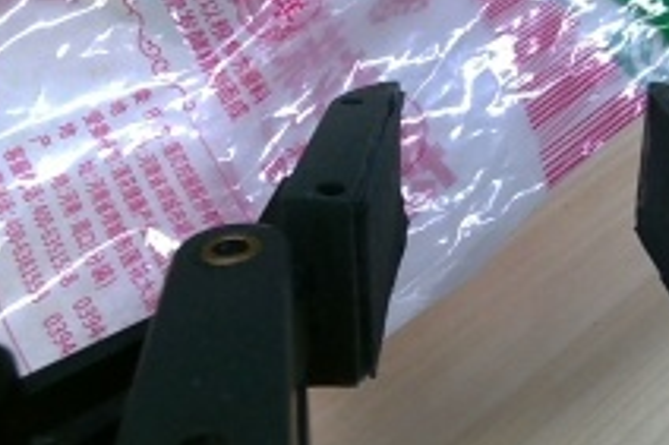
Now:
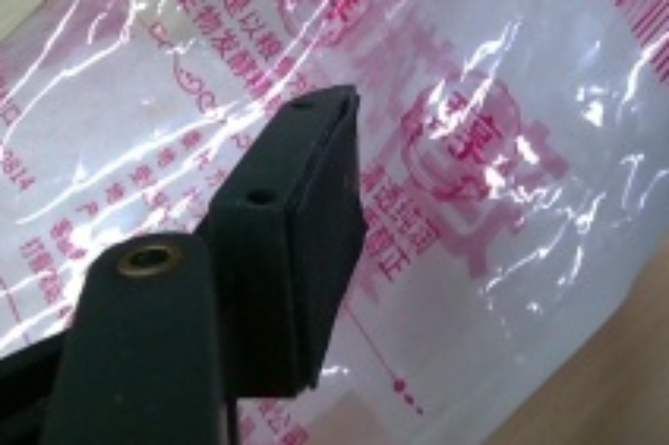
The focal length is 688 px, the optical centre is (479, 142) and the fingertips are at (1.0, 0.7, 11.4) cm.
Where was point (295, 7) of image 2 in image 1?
[248, 2]
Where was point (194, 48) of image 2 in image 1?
[158, 21]
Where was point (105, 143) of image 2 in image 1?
[66, 87]
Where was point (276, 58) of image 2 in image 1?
[225, 40]
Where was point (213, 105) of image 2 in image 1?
[165, 70]
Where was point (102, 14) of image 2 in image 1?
out of view
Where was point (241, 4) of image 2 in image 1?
out of view
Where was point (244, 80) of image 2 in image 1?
[196, 54]
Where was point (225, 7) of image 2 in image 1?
out of view
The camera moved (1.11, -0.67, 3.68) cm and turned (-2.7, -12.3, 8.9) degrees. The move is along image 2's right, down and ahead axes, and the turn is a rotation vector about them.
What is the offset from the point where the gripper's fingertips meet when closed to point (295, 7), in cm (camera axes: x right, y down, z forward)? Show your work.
Same point in image 1: (248, 2)
Lens distortion: small
With the camera's turn undone = (248, 2) rotated by (2.7, 12.3, -8.9) degrees = (381, 1)
Shift in x = 381 - 295 = 86 px
Pixels from centre = 381 - 479 = -98 px
Depth = (focal length · move right - pixels from centre · move ahead) / shift = (688 · 1.11 - (-98) · 3.68) / 86 = (763.68 - (-360.64)) / 86 = 1124.32 / 86 = 13.1 cm
Right of the camera = (x - centre x) · depth / focal length = (295 - 479) · 13.1 / 688 = -3.5 cm
Down from the camera = (y - centre y) · depth / focal length = (7 - 142) · 13.1 / 688 = -2.6 cm
Offset = (right, down, depth) - fingertips = (-3.5, -2.6, 13.1) - (1.0, 0.7, 11.4) = (-4.5, -3.3, 1.7) cm
Would closing now pinch that exact spot? no
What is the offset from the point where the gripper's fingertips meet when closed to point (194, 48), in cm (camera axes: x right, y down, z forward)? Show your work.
Same point in image 1: (158, 21)
Lens distortion: small
With the camera's turn undone = (158, 21) rotated by (2.7, 12.3, -8.9) degrees = (306, 34)
Shift in x = 306 - 194 = 112 px
Pixels from centre = 306 - 479 = -173 px
Depth = (focal length · move right - pixels from centre · move ahead) / shift = (688 · 1.11 - (-173) · 3.68) / 112 = (763.68 - (-636.64)) / 112 = 1400.32 / 112 = 12.5 cm
Right of the camera = (x - centre x) · depth / focal length = (194 - 479) · 12.5 / 688 = -5.2 cm
Down from the camera = (y - centre y) · depth / focal length = (48 - 142) · 12.5 / 688 = -1.7 cm
Offset = (right, down, depth) - fingertips = (-5.2, -1.7, 12.5) - (1.0, 0.7, 11.4) = (-6.2, -2.4, 1.1) cm
Would closing now pinch that exact spot? no
